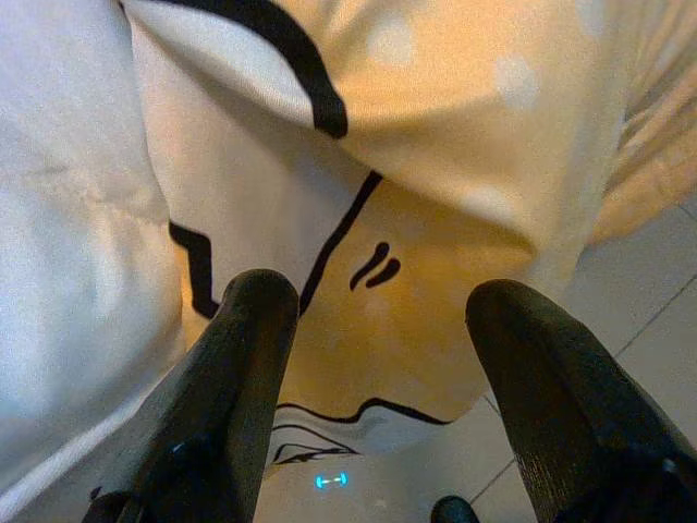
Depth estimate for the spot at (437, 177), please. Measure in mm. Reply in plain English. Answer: About 99 mm from the camera.
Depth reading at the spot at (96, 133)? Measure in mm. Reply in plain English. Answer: About 108 mm from the camera.
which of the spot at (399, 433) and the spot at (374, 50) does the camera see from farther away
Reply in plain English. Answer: It's the spot at (399, 433).
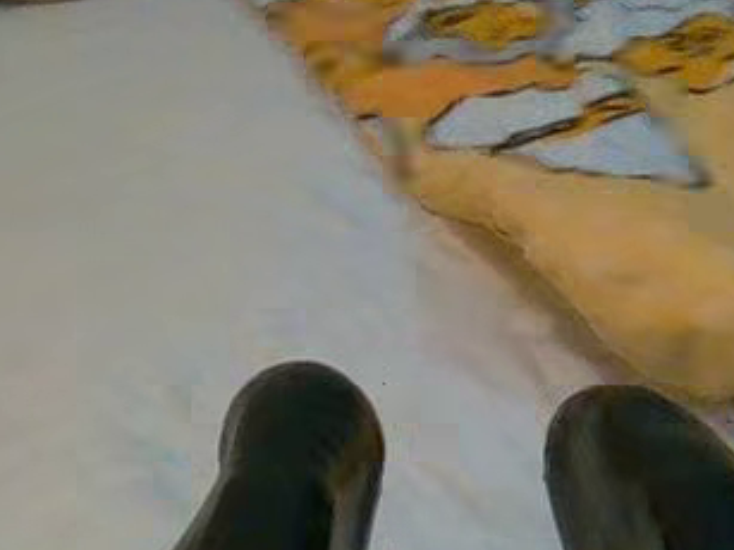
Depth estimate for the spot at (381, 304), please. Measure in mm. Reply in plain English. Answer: About 480 mm from the camera.
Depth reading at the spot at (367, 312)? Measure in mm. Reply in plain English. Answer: About 478 mm from the camera.
